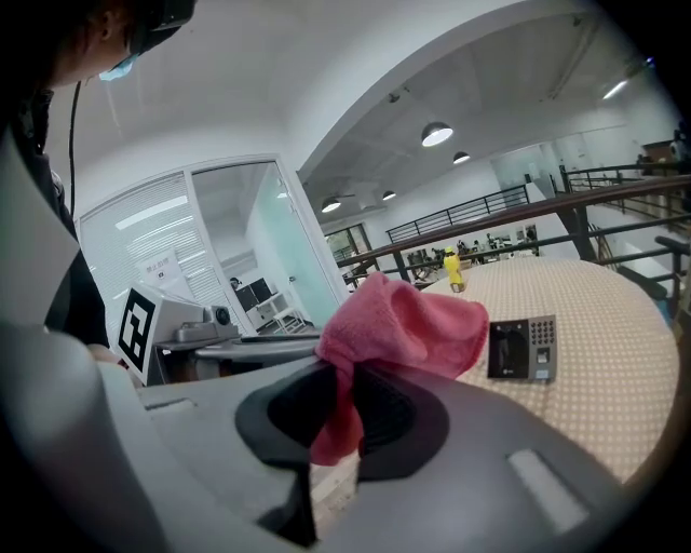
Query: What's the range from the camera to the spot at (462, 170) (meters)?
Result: 5.37
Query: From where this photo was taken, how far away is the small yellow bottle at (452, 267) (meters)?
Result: 0.74
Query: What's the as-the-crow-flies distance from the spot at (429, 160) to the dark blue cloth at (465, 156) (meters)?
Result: not found
